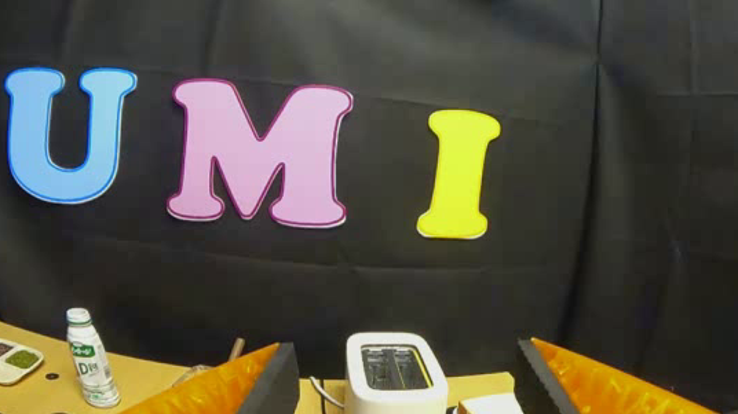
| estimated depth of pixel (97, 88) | 776 mm |
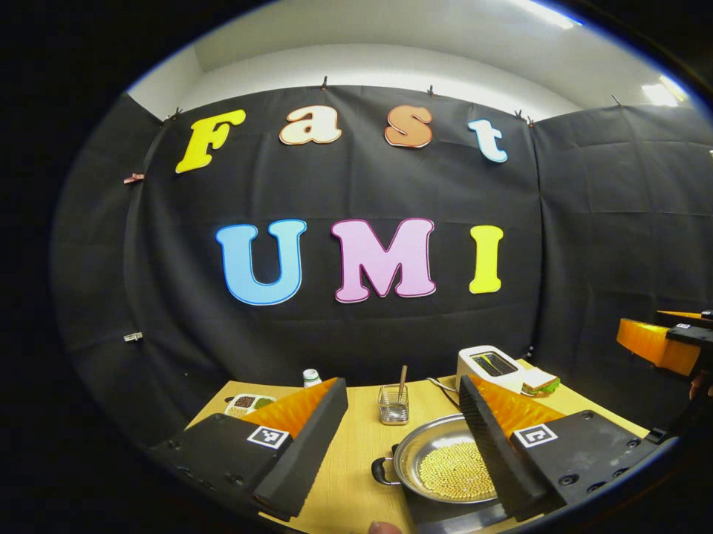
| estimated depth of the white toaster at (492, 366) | 463 mm |
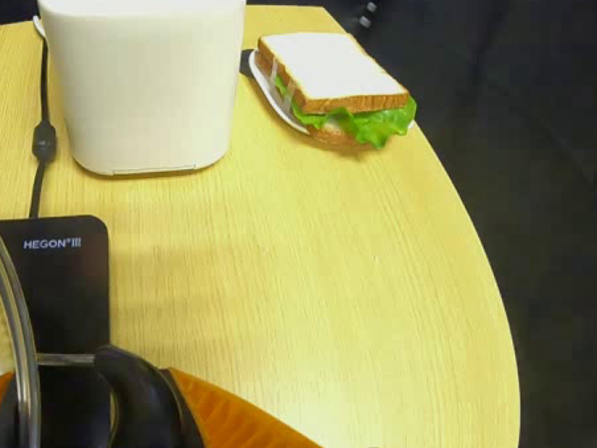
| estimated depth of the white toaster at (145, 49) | 191 mm |
